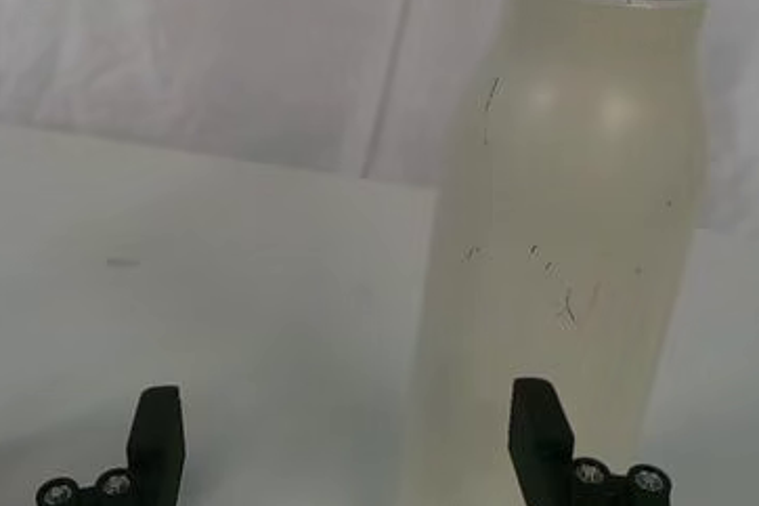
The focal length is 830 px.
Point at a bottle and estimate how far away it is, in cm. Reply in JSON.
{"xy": [575, 158], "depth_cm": 19.3}
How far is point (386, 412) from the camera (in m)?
0.357
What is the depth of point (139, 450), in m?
0.153
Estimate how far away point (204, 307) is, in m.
0.426
